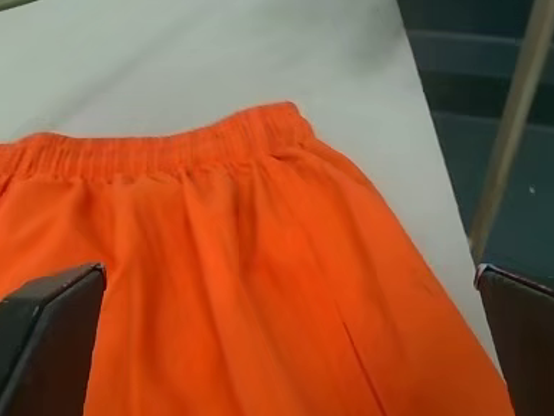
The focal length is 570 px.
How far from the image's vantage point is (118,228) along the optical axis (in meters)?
0.24

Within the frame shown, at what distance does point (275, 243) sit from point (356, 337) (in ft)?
0.18

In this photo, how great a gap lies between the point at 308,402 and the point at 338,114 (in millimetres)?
176

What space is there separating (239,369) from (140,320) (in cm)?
4.4

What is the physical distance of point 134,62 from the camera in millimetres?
371

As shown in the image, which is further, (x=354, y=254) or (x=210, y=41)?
(x=210, y=41)

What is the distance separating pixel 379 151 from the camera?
289mm

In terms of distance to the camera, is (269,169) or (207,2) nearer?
(269,169)

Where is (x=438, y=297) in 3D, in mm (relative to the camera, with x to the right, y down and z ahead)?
(55, 31, 199)

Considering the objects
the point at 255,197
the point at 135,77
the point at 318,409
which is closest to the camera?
the point at 318,409

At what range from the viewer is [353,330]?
199 millimetres

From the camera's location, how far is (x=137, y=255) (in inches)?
8.89

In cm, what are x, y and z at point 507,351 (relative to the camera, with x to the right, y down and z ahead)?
(3.9, 2.5, 9.8)

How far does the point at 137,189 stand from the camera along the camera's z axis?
0.26 metres

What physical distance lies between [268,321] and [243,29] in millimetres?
245

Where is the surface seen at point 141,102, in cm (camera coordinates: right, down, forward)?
(-8.1, -6.2, 33.9)

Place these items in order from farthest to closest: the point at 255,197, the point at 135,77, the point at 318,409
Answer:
the point at 135,77 → the point at 255,197 → the point at 318,409

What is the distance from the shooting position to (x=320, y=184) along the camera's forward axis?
250 mm

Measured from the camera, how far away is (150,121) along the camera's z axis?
0.33 metres

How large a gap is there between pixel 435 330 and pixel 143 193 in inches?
5.47

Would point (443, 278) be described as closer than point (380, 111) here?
Yes

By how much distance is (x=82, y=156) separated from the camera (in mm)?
279

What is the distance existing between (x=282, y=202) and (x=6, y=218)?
120 mm
